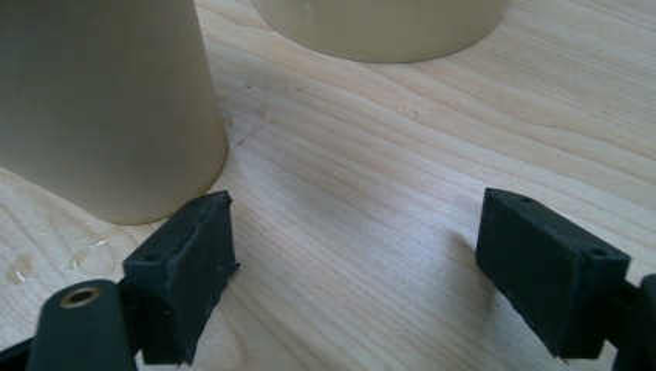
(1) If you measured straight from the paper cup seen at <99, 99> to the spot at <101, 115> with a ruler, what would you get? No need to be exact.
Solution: 4 mm
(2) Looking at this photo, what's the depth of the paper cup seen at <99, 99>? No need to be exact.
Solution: 65 mm
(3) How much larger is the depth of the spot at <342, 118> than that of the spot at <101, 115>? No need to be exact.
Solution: 63 mm
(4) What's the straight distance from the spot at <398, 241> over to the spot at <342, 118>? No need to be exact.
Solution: 53 mm
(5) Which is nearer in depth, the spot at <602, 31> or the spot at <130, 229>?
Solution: the spot at <130, 229>
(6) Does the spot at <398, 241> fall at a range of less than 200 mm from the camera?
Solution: yes
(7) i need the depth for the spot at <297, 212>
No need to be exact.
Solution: 111 mm
